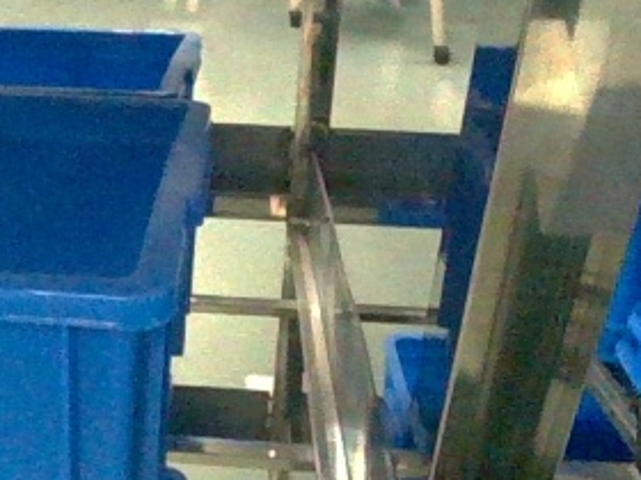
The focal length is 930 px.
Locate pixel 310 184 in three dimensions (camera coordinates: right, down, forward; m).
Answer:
(-0.013, -0.061, 1.007)

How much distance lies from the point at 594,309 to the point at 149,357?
7.49 inches

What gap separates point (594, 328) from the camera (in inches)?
10.65

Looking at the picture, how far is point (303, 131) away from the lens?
1.060 m

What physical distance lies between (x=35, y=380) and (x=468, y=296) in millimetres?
190

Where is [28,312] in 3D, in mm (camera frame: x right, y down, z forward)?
(-110, 28, 341)

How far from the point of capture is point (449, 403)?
28.9cm

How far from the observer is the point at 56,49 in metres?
0.967

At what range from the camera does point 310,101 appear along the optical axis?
103.7 cm

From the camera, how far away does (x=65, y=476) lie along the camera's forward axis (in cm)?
39.0

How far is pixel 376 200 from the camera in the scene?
3.628 ft

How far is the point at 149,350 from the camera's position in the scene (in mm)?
385

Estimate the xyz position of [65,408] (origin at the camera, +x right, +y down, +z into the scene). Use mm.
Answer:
(-105, 70, 374)

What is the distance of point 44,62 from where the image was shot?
96.7 centimetres
